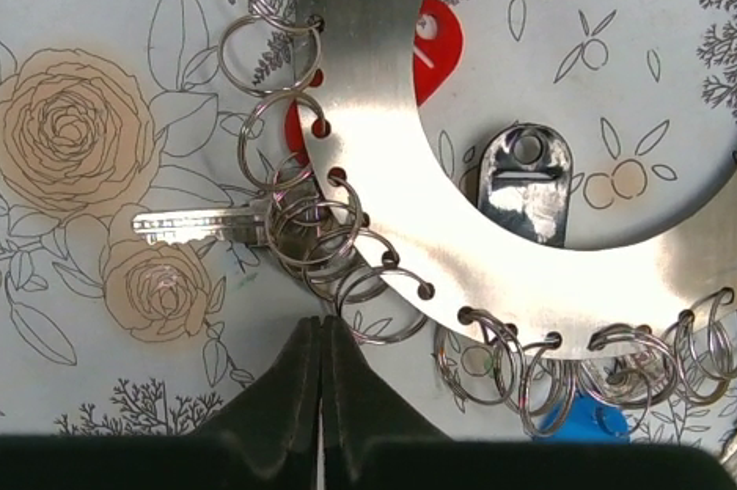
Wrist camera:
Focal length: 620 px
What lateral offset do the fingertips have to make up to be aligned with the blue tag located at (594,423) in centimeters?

right by 7.0 cm

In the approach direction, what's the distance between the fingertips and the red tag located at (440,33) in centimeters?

4.9 cm

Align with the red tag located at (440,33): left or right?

right

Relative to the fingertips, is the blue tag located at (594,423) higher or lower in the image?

lower

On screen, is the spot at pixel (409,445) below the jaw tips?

yes

